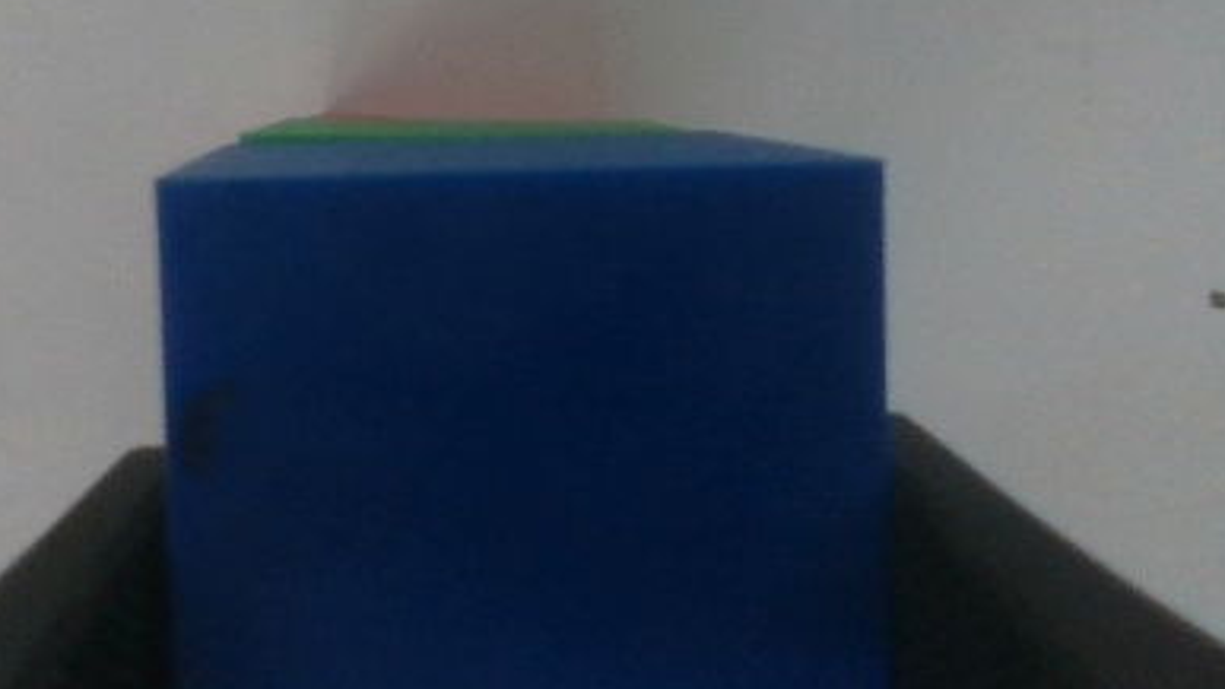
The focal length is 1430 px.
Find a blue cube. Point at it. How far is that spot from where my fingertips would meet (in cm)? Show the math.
Where the fingertips would meet: pixel (549, 527), depth ≈ 11.9 cm
Blue cube: pixel (528, 331), depth ≈ 10.5 cm
Ahead = object depth - fingertip depth = 10.5 - 11.9 = -1.4 cm
Right of the fingertips ≈ -0.2 cm
Down from the fingertips ≈ -1.8 cm
Total distance = √(ahead² + right² + down²) = √((-1.4)² + (-0.2)² + (-1.8)²) = 2.3 cm
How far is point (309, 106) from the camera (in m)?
0.25
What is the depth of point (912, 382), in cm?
25.5
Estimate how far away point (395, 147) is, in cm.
18.9
